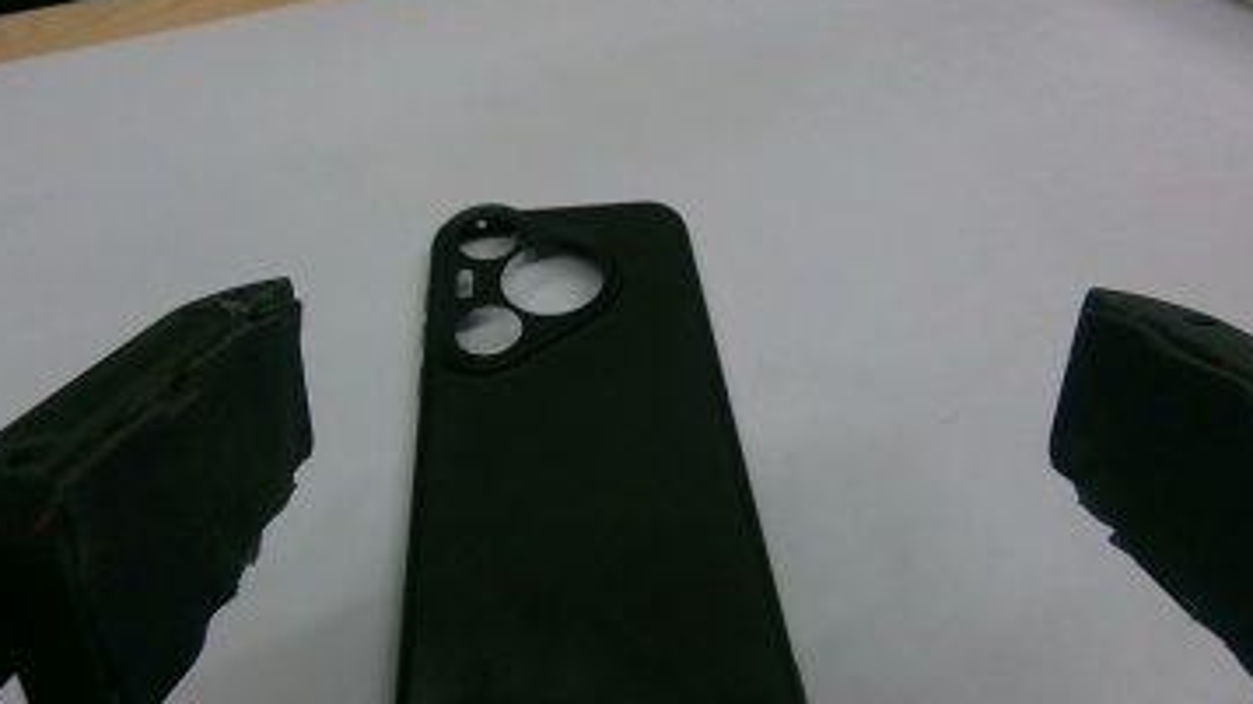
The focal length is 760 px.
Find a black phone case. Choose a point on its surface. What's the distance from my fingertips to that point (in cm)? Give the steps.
Where the fingertips would meet: pixel (674, 335), depth ≈ 11.4 cm
Black phone case: pixel (575, 460), depth ≈ 17.8 cm
Ahead = object depth − fingertip depth = 17.8 − 11.4 = 6.4 cm
Right of the fingertips ≈ -1.7 cm
Down from the fingertips ≈ 3.3 cm
Total distance = √(ahead² + right² + down²) = √(6.4² + (-1.7)² + 3.3²) = 7.4 cm
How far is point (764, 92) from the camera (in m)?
0.300
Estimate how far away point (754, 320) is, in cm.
22.0
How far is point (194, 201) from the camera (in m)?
0.256
